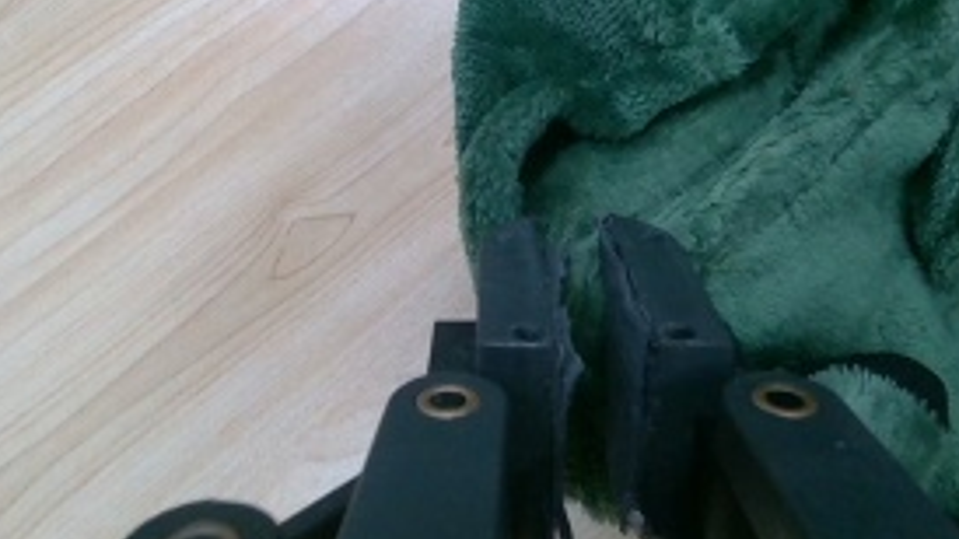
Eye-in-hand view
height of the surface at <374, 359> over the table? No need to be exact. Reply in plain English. The surface at <374, 359> is 0 inches above the table.
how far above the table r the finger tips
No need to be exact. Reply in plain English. To bring its tips level with the table, the hand must descend 4 inches.
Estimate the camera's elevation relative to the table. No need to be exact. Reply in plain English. The camera is 8 inches above the table.
